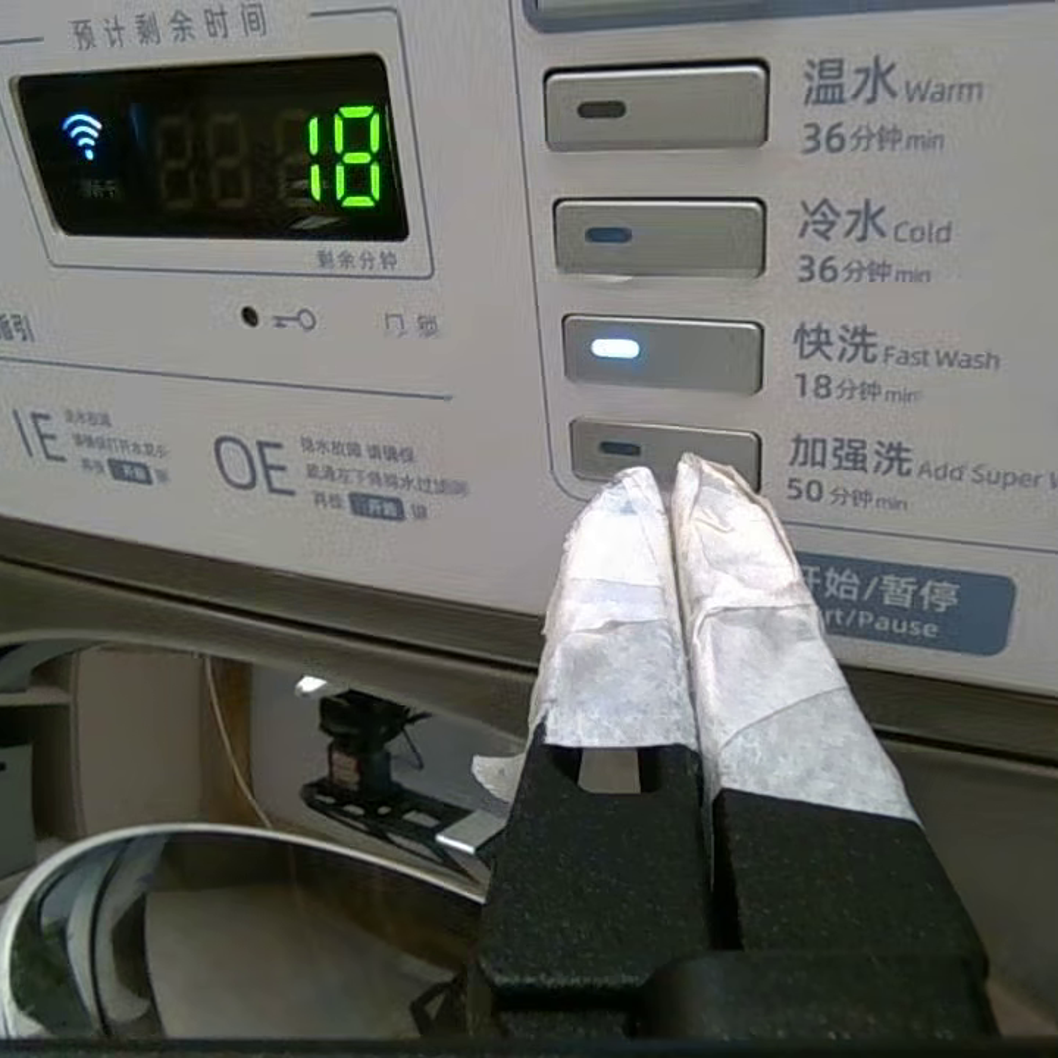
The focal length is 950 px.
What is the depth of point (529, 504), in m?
0.162
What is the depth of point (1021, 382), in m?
0.123
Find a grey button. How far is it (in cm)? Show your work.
Pixel: (660, 447)
Edges: (572, 451), (760, 453)
Apparent size = √((760 - 572)² + (453 - 451)²) = 188 px
Physical size ≈ 3.0 cm
Distance = focal length × physical size / apparent size = 950 × 3.0 / 188 = 15.2 cm
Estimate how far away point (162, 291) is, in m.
0.169
